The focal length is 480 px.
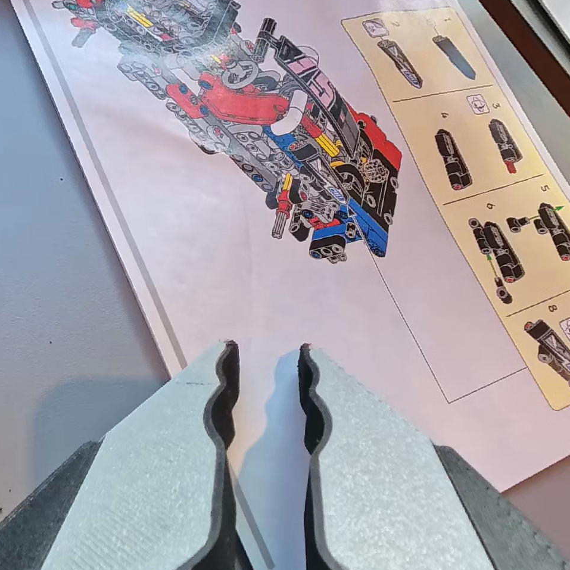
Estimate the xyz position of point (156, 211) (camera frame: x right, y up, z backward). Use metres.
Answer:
(-0.044, 0.021, -0.170)

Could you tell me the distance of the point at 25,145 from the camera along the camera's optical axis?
0.174 meters

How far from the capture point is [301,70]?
0.718ft

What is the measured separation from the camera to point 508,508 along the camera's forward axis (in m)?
0.076

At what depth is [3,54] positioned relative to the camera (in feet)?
0.624

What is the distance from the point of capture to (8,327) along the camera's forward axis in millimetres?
142

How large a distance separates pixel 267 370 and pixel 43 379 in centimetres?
6.8

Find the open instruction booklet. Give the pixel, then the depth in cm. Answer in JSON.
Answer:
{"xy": [255, 258], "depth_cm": 17.2}

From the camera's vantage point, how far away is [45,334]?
144mm

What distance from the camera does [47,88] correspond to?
0.184 metres

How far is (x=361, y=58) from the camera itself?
23.2 cm

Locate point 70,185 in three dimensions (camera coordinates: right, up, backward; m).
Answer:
(-0.072, 0.030, -0.171)
